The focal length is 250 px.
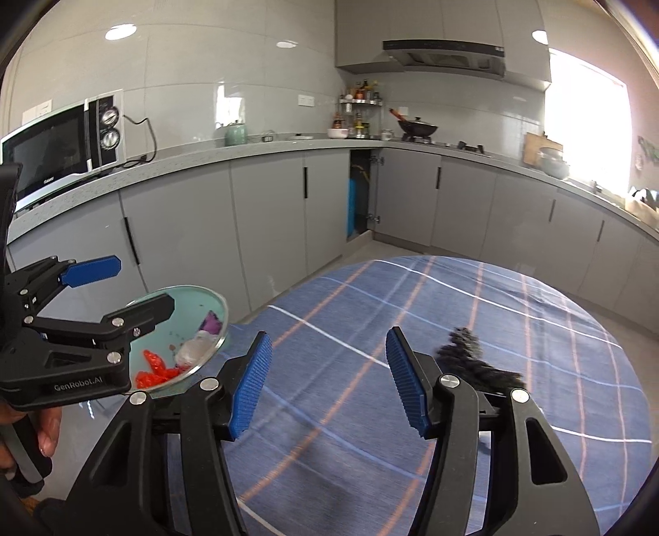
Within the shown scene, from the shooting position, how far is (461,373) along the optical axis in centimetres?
19.6

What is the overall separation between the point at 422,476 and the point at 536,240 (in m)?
1.72

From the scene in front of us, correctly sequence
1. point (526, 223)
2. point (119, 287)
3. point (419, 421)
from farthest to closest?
point (526, 223)
point (119, 287)
point (419, 421)

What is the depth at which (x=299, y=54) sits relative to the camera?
1382mm

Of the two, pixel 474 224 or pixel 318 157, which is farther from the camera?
pixel 474 224

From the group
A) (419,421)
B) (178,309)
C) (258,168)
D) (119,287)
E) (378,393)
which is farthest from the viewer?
(258,168)

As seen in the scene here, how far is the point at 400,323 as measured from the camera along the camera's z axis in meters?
0.29

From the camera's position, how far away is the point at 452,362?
215mm

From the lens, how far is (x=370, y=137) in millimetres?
2095

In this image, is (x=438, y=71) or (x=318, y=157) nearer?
(x=318, y=157)

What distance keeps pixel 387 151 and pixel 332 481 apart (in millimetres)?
1830

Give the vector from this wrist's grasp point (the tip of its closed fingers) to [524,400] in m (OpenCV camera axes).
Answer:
(0.062, 0.005, -0.075)

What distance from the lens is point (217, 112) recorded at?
115.7 cm

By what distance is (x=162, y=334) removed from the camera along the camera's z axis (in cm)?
38.5

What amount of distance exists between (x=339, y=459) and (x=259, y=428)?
0.220 ft

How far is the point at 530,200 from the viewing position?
1.16 meters

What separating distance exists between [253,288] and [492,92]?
2.27 m

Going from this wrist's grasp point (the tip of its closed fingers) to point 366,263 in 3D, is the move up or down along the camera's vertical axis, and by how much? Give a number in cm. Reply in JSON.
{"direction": "up", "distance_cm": 4.8}

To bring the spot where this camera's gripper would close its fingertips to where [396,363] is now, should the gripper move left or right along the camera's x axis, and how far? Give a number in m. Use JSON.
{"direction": "right", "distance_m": 0.029}

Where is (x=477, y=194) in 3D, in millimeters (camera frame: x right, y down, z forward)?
(977, -487, 1375)

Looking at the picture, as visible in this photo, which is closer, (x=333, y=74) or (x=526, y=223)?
(x=526, y=223)

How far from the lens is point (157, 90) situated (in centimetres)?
81.0

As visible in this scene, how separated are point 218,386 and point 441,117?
2.34m

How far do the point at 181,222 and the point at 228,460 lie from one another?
0.74 meters

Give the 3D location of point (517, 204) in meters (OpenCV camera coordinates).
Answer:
(1.209, -0.417, 1.227)

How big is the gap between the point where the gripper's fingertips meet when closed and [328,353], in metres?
0.13

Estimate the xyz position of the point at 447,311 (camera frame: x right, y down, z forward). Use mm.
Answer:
(162, 54, 309)
